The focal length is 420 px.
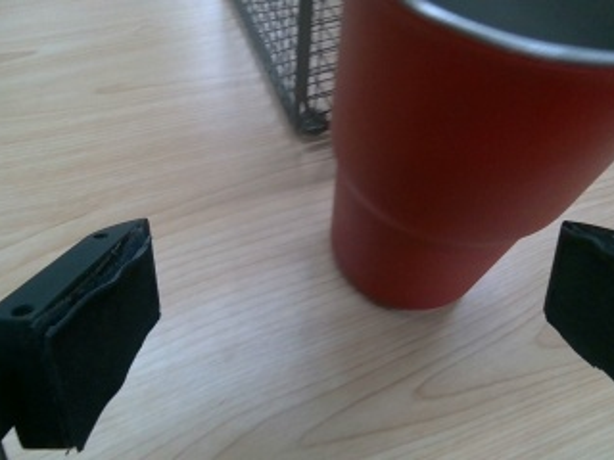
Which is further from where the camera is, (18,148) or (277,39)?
(277,39)

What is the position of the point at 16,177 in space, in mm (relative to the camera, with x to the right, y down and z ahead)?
(-152, -28, 217)

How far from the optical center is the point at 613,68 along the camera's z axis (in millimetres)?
70

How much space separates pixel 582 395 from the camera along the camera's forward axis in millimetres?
168

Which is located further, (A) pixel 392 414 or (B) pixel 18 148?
(B) pixel 18 148

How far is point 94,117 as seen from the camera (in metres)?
0.243

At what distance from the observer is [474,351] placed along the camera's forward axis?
0.578 feet

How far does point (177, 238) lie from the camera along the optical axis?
0.656 feet

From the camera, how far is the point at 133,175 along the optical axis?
0.220 m

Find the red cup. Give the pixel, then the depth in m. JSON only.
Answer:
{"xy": [467, 163], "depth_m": 0.095}

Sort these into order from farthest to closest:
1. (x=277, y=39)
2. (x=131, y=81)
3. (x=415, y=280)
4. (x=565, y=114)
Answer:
(x=277, y=39), (x=131, y=81), (x=415, y=280), (x=565, y=114)

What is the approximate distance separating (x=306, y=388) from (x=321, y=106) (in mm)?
161

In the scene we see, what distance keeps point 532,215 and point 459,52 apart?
2.06 inches

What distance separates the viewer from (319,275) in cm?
19.3

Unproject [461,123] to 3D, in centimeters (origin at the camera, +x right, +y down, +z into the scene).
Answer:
(3.3, -2.3, 8.8)

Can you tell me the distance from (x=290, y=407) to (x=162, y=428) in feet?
0.160

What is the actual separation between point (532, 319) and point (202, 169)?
6.99 inches

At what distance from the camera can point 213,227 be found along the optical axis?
0.670 ft
